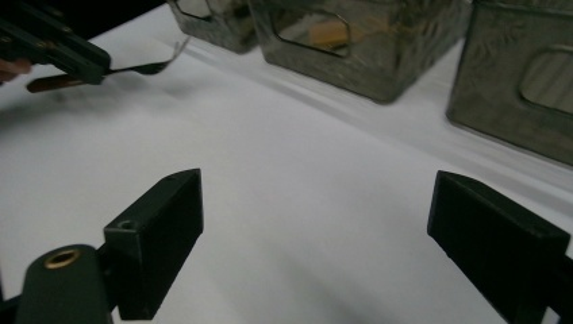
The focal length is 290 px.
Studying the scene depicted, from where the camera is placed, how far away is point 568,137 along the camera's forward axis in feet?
0.49

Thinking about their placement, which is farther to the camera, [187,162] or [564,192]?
[187,162]

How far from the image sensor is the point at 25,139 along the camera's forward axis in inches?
12.01

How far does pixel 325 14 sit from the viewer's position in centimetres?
20.5

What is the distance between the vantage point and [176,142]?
0.810ft

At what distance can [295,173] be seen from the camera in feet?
0.64

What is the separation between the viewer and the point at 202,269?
0.17m

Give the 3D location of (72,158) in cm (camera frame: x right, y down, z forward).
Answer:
(-19.5, -0.3, 26.6)

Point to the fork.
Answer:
(145, 65)

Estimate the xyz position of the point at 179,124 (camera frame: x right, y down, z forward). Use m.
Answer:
(-0.096, -0.033, 0.264)

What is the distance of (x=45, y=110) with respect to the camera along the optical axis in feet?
1.12

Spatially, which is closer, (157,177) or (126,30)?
(157,177)

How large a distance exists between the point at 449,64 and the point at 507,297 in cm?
21.8

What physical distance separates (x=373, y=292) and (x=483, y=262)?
72 millimetres

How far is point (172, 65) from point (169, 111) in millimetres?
96

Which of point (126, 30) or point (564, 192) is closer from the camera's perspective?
point (564, 192)

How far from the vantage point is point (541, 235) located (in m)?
0.06

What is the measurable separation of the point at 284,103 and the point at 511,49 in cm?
15.4
